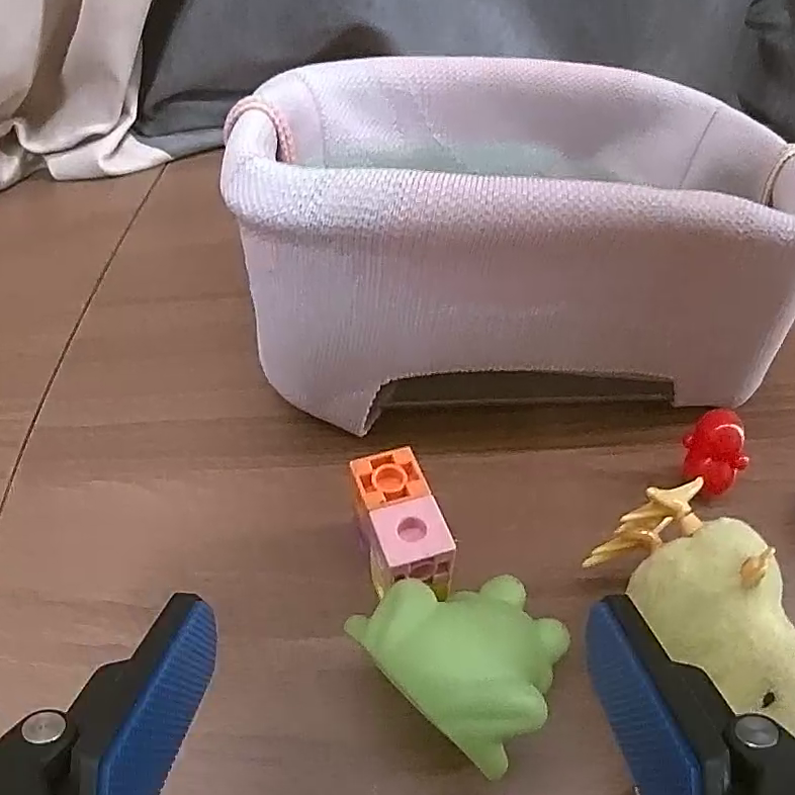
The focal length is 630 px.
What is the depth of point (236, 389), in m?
0.269
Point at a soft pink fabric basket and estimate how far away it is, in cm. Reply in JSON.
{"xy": [449, 212], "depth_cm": 17.0}
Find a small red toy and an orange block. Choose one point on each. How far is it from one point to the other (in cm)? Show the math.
Small red toy: at (713, 450), depth ≈ 21.5 cm
Orange block: at (387, 477), depth ≈ 18.8 cm
Difference in the image plane ≈ 12.2 cm
Depth difference = 21.5 - 18.8 = 2.7 cm
Straight-line distance = √(difference in the image plane² + depth difference²) = √(12.2² + 2.7²) = 12.5 cm
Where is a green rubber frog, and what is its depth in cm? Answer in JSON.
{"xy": [466, 660], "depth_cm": 13.8}
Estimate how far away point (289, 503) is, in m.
0.228
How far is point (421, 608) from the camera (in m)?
0.146
